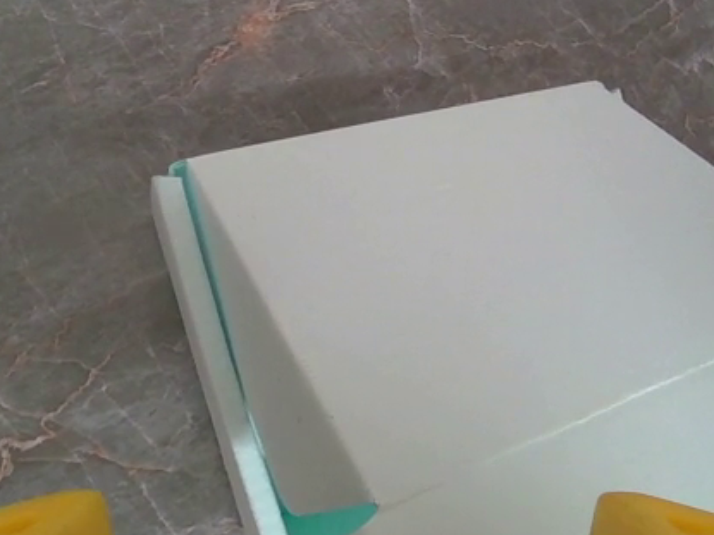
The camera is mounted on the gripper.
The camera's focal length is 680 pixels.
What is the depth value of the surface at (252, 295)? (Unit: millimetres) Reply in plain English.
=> Roughly 146 millimetres from the viewpoint.
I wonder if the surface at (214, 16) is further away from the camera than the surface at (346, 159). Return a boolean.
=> True
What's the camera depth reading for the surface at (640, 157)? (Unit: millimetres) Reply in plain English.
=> Close to 199 millimetres.
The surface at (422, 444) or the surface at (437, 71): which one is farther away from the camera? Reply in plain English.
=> Probably the surface at (437, 71).
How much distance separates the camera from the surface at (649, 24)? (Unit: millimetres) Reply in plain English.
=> It's about 301 millimetres away.
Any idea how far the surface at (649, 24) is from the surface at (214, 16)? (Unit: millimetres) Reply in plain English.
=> 194 millimetres or so.
